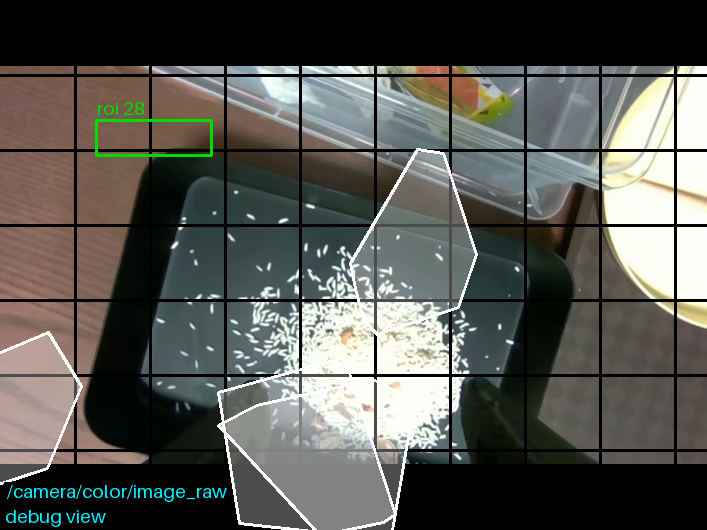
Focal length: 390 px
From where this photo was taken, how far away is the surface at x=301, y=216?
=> 0.270 metres or so.
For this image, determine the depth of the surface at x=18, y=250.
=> Maybe 0.277 metres.
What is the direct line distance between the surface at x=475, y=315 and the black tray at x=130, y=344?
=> Best guess: 0.236 metres.
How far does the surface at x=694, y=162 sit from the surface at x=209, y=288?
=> 0.349 metres
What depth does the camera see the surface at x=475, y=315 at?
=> 0.271 metres, roughly.
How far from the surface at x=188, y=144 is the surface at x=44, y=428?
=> I get 0.228 metres.
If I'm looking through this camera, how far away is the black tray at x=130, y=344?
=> 0.265 metres from the camera.
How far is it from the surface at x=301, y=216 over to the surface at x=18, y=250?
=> About 0.202 metres, straight-line.
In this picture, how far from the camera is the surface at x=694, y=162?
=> The camera is 0.263 metres from the surface at x=694, y=162.
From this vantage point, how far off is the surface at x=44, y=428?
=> It's roughly 0.281 metres from the lens.
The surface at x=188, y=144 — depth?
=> Somewhere near 0.271 metres.
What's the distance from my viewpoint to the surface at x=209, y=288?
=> Its depth is about 0.273 metres.
